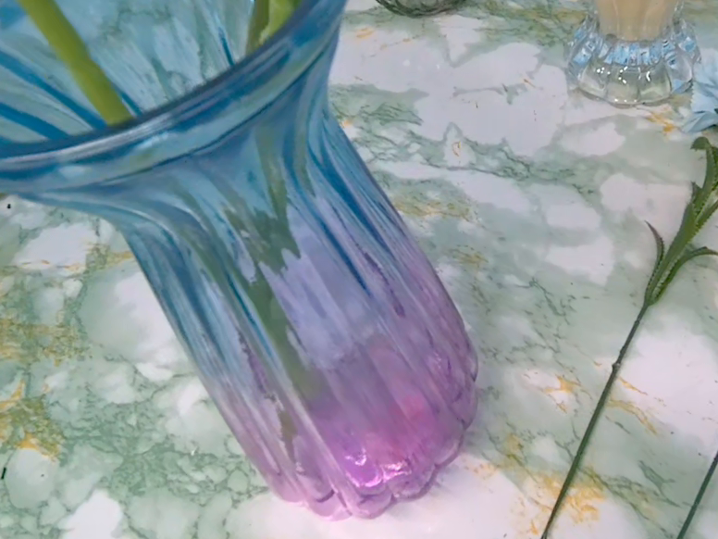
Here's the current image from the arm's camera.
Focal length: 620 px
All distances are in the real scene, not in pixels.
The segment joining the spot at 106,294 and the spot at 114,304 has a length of 1.0 cm.
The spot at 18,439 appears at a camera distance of 36.0 cm.
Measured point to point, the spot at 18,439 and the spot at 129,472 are 6.8 cm apart.
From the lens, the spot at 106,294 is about 40.1 cm away.
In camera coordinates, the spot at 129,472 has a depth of 33.3 cm.
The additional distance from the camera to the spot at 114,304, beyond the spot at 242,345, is 20.3 cm.
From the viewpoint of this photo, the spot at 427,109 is 42.5 cm away.
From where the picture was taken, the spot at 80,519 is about 32.7 cm away.
